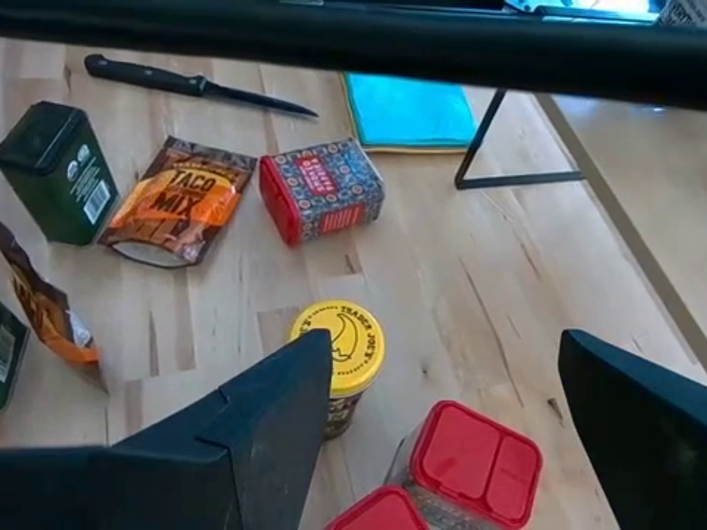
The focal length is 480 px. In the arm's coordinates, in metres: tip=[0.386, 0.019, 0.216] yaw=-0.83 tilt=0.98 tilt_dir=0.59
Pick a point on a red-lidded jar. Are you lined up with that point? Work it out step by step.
Red-lidded jar: pixel (472, 460)
Where the gripper would land if lowered straight down: (340, 501)
Error right in the image: about 0.058 m
Error up in the image: about 0.010 m
Image right, in the arm's axes = (cos(yaw), sin(yaw)) = (cos(-0.83), sin(-0.83)) = (0.675, -0.738)
Image up, in the arm's axes = (-sin(yaw), cos(yaw)) = (0.738, 0.675)
Move = error right * image right + error up * image up = 0.058 * (0.675, -0.738) + 0.010 * (0.738, 0.675) = (0.047, -0.036) m
Goal = tip + move = (0.386, 0.019) + (0.047, -0.036) = (0.433, -0.017) m
Distance to move = sqrt(0.047^2 + (-0.036)^2) = 0.059 m
Lined up (within 0.02 m)? 0.059 >= 0.02, so no
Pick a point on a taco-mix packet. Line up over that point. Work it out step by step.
Taco-mix packet: pixel (177, 199)
Where the gripper would land if lowered straight down: (340, 501)
Error right in the image: about -0.144 m
Error up in the image: about 0.203 m
Image right, in the arm's axes = (cos(yaw), sin(yaw)) = (cos(-0.83), sin(-0.83)) = (0.675, -0.738)
Image up, in the arm's axes = (-sin(yaw), cos(yaw)) = (0.738, 0.675)
Move = error right * image right + error up * image up = -0.144 * (0.675, -0.738) + 0.203 * (0.738, 0.675) = (0.053, 0.243) m
Goal = tip + move = (0.386, 0.019) + (0.053, 0.243) = (0.439, 0.262) m
Distance to move = sqrt(0.053^2 + 0.243^2) = 0.249 m
Lined up already (within 0.02 m)? 0.249 >= 0.02, so no
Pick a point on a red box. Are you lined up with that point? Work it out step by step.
Red box: pixel (321, 192)
Where the gripper would land if lowered straight down: (340, 501)
Error right in the image: about -0.035 m
Error up in the image: about 0.207 m
Image right, in the arm's axes = (cos(yaw), sin(yaw)) = (cos(-0.83), sin(-0.83)) = (0.675, -0.738)
Image up, in the arm's axes = (-sin(yaw), cos(yaw)) = (0.738, 0.675)
Move = error right * image right + error up * image up = -0.035 * (0.675, -0.738) + 0.207 * (0.738, 0.675) = (0.129, 0.166) m
Goal = tip + move = (0.386, 0.019) + (0.129, 0.166) = (0.515, 0.185) m
Distance to move = sqrt(0.129^2 + 0.166^2) = 0.210 m
Lined up (within 0.02 m)? 0.210 >= 0.02, so no
